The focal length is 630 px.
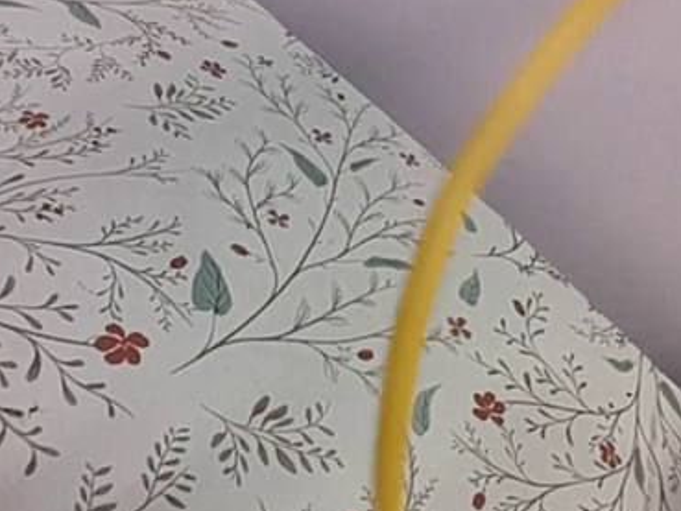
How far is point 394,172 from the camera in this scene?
376 millimetres

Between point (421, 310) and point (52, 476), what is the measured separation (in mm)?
187

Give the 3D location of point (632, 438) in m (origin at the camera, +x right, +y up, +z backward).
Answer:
(0.157, -0.100, -0.306)

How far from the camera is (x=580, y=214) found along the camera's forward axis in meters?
0.430

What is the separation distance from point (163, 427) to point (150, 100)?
18.4 cm

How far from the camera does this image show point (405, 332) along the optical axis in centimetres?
28.6

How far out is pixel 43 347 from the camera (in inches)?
7.82

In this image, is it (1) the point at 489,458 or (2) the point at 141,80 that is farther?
(2) the point at 141,80

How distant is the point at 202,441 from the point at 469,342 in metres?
0.149

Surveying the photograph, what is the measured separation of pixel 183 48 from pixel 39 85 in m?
0.106

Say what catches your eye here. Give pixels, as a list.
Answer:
- taut yellow cable [453, 203]

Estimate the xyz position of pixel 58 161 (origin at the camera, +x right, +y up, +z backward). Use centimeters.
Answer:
(-12.5, 4.1, -25.8)

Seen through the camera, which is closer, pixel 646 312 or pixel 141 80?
pixel 141 80

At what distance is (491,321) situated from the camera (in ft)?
1.048

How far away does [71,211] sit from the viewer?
243 millimetres

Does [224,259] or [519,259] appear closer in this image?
[224,259]

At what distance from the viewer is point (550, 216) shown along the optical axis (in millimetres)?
443

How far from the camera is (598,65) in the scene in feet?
1.265
